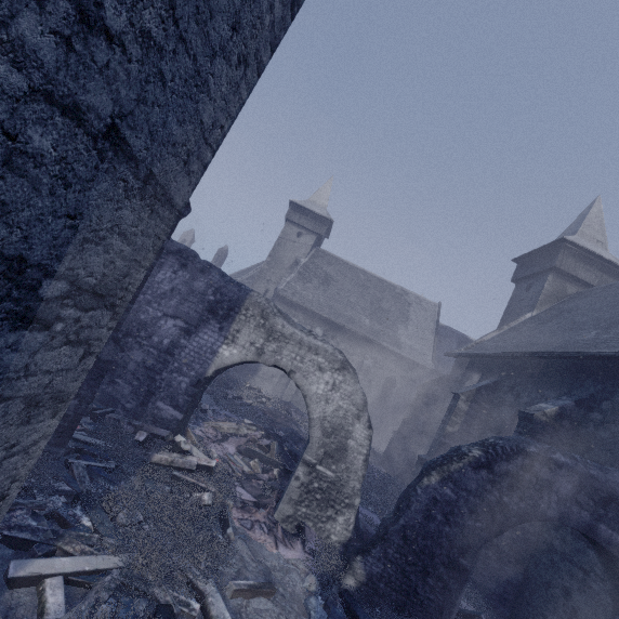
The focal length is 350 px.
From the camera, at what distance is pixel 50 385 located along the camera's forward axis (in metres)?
2.61

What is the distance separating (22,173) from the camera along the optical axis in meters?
1.64

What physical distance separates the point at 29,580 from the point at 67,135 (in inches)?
178

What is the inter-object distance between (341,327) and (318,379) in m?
19.0

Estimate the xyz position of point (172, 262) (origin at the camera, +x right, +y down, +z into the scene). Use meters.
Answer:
(-3.50, -1.21, 8.79)

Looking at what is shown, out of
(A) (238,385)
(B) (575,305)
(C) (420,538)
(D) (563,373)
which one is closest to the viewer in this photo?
(C) (420,538)

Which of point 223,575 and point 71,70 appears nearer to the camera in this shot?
point 71,70

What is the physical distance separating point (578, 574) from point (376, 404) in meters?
18.9

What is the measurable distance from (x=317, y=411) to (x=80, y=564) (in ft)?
15.8

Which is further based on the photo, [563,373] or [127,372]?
[563,373]

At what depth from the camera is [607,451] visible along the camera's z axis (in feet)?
27.4

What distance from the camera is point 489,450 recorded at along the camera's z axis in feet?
21.8

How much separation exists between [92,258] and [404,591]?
289 inches

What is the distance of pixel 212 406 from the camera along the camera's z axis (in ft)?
46.7

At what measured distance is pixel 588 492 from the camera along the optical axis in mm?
6385

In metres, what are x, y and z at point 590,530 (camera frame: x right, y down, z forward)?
(4.95, 3.90, 6.27)

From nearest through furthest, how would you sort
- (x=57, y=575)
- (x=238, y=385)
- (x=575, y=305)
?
(x=57, y=575) → (x=575, y=305) → (x=238, y=385)

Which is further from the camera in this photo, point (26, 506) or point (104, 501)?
point (104, 501)

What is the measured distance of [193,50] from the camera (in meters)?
2.31

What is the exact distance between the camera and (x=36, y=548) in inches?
160

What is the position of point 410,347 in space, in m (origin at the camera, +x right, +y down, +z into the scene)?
(7.90, 2.98, 27.24)

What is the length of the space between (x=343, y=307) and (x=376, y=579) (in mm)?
22221

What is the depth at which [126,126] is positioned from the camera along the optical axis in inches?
82.1
